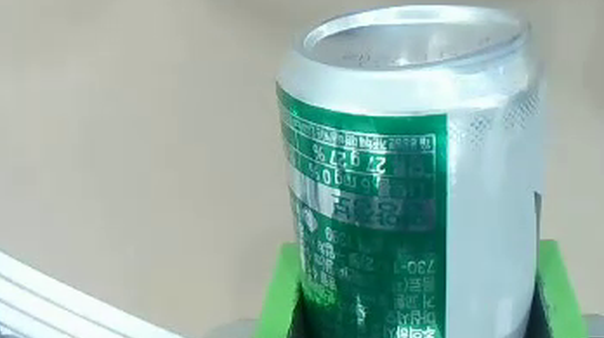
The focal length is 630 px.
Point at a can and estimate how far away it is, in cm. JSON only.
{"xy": [410, 104], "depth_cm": 9.6}
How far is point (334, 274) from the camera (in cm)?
11.0
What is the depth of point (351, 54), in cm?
10.5
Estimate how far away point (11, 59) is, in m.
0.323
